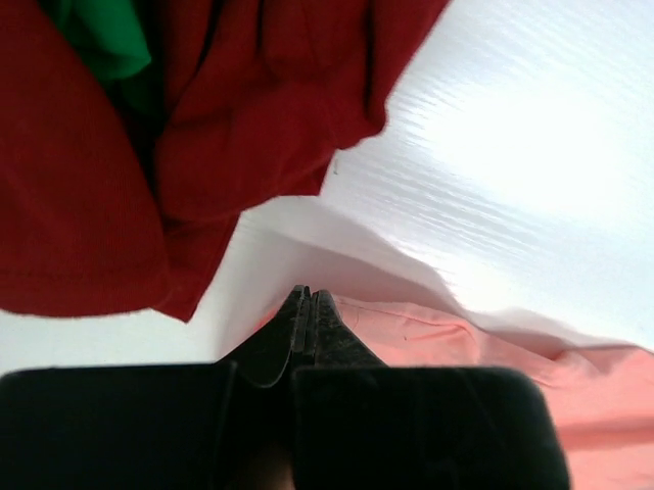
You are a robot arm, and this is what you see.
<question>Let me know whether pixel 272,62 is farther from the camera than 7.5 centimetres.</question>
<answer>yes</answer>
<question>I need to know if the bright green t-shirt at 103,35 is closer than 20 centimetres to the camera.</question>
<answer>yes</answer>
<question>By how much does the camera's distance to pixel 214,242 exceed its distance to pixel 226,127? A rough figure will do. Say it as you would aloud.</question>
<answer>six centimetres</answer>
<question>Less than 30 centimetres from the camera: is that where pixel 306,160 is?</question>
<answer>yes</answer>
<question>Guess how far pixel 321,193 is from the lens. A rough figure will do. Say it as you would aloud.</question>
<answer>nineteen centimetres</answer>
